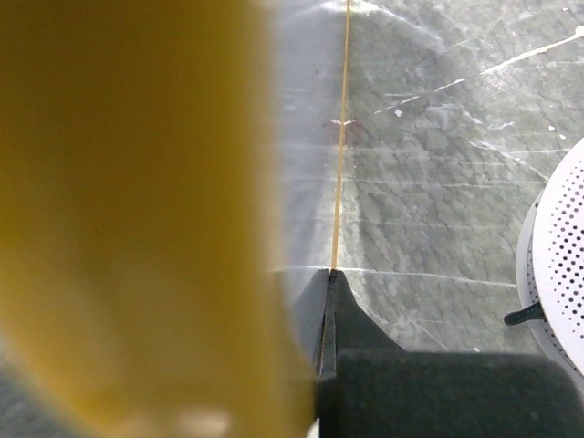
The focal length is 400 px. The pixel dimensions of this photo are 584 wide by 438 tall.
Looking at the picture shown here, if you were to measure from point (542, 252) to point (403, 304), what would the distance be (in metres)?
0.112

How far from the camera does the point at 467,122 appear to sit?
314 millimetres

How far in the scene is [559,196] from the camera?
0.712ft

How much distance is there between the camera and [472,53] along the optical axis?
1.072 feet

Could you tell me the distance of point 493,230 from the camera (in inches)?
11.25

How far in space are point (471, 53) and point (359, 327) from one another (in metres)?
0.325

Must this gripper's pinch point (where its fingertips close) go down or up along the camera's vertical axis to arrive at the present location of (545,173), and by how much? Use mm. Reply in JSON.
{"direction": "up", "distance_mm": 52}

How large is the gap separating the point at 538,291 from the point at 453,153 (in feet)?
0.456

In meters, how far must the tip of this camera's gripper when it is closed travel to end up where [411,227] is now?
0.182

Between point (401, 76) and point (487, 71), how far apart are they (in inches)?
2.89

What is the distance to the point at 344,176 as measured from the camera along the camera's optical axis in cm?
34.3

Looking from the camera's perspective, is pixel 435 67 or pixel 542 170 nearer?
pixel 542 170

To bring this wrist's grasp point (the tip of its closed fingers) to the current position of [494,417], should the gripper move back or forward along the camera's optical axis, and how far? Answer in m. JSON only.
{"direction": "back", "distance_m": 0.119}

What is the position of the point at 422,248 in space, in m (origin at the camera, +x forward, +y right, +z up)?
(0.303, 0.103, -0.023)

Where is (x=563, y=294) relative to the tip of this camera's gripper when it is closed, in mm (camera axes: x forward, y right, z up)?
(56, 141, -24)

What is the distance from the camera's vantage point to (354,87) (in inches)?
14.23

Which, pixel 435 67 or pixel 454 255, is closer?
pixel 454 255

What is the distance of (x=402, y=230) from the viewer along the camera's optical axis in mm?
312

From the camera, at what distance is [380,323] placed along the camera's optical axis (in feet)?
0.987

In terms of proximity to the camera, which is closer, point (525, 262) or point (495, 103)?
point (525, 262)

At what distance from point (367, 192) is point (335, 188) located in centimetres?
2.9

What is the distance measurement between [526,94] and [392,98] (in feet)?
0.360

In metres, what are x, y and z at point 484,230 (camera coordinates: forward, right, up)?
(0.288, 0.148, -0.009)

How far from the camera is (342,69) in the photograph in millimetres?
371

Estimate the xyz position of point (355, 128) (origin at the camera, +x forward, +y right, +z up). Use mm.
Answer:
(350, 57, 81)

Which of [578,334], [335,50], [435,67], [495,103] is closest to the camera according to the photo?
[578,334]

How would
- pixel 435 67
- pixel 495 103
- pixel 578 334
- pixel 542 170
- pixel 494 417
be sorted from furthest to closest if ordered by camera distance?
pixel 435 67 → pixel 495 103 → pixel 542 170 → pixel 578 334 → pixel 494 417
